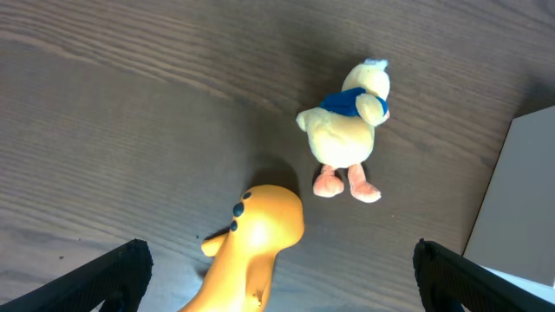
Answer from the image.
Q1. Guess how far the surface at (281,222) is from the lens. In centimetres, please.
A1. approx. 24.7 centimetres

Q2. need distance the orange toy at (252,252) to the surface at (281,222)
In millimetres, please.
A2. approx. 35 millimetres

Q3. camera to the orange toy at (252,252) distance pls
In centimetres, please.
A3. approx. 23.8 centimetres

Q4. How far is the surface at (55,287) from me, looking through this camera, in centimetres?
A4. approx. 6.2 centimetres

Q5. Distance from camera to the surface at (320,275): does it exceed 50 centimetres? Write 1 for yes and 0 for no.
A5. 0

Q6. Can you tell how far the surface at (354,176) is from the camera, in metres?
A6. approx. 0.279 metres

